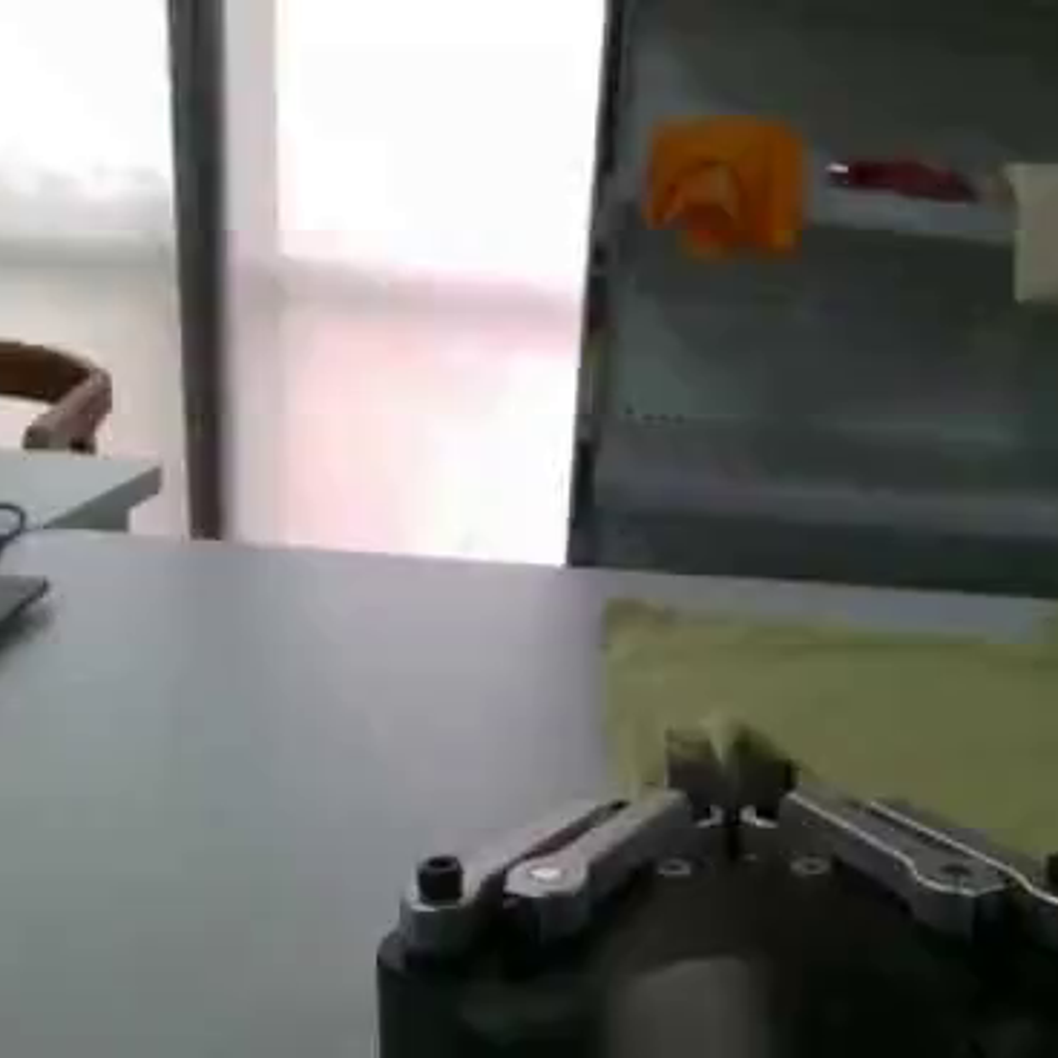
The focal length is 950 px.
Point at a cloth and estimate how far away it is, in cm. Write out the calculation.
Position in the image: (725, 173)
Edges: (648, 186), (803, 186)
Apparent span = 803 - 648 = 155 px
True span ≈ 17.9 cm
Depth = focal length * true span / apparent span = 950 * 17.9 / 155 = 109.7 cm
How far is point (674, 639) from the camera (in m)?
0.538
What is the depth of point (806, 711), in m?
0.469
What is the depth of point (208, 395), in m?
1.688
